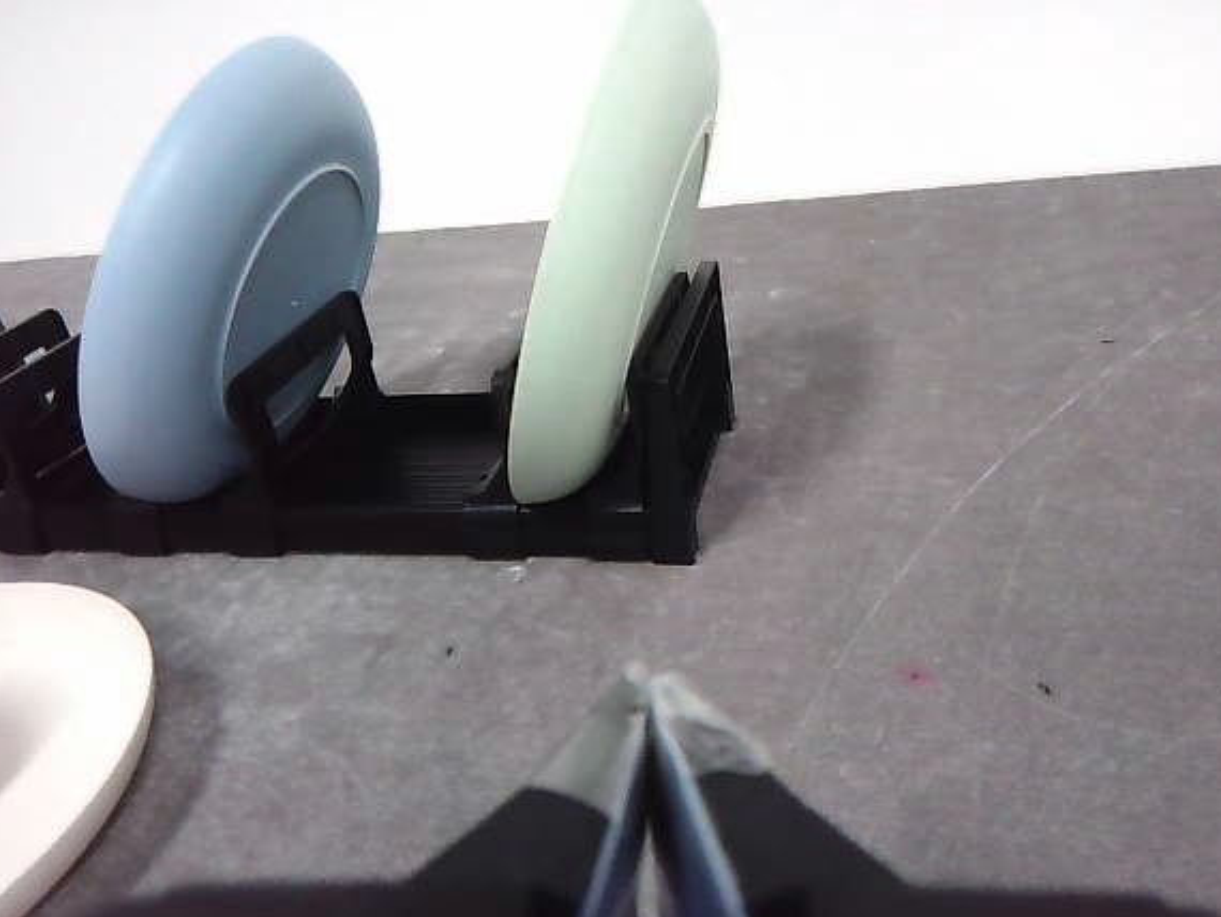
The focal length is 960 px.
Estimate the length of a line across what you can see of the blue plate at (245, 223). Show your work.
Real span ≈ 17.9 cm
Opposite edges: (95, 462), (347, 79)
Apparent span = √((347 − 95)² + (462 − 79)²) = 458 px
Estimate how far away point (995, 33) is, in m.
0.658
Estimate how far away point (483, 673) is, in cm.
33.0
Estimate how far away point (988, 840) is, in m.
0.248
